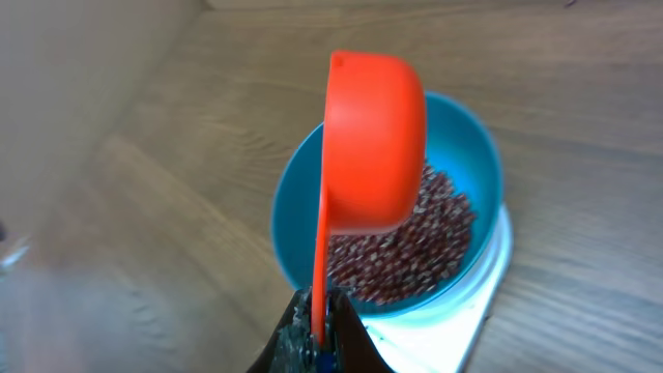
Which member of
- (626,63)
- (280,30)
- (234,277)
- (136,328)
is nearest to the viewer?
(626,63)

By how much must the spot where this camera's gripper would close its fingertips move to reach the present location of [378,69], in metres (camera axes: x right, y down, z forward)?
(0.015, -0.070, 0.007)

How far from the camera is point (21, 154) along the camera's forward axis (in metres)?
0.72

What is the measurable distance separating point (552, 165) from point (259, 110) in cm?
40.0

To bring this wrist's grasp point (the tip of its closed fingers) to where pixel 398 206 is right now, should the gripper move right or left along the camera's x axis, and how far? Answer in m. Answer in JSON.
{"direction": "right", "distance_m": 0.021}

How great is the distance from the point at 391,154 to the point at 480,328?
0.22m

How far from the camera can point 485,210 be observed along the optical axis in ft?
0.77

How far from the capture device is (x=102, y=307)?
50.7 cm

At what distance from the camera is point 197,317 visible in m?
0.40

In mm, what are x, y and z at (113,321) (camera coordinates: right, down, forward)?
(-309, 196, 477)

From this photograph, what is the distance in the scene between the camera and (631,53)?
0.950 feet

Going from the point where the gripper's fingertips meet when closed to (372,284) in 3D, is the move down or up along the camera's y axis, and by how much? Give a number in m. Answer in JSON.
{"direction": "down", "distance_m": 0.039}

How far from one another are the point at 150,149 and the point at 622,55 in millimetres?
707

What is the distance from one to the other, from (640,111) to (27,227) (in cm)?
108.1

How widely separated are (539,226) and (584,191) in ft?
0.14

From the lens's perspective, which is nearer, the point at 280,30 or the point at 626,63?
the point at 626,63

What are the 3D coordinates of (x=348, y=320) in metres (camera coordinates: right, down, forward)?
(0.004, 0.029, 0.072)

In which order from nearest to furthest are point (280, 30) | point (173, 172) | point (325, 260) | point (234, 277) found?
point (325, 260) < point (234, 277) < point (173, 172) < point (280, 30)

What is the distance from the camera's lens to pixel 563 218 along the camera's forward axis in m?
0.26

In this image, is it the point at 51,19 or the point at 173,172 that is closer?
the point at 173,172

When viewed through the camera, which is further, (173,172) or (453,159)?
(173,172)

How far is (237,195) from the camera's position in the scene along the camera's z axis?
18.24 inches

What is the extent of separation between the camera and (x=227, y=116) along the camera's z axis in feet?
1.86

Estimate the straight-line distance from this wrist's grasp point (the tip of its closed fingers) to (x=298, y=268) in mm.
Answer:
163

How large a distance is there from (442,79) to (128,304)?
516 millimetres

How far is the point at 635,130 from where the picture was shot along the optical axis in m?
0.26

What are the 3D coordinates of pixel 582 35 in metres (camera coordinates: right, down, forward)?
(0.243, -0.143, 0.319)
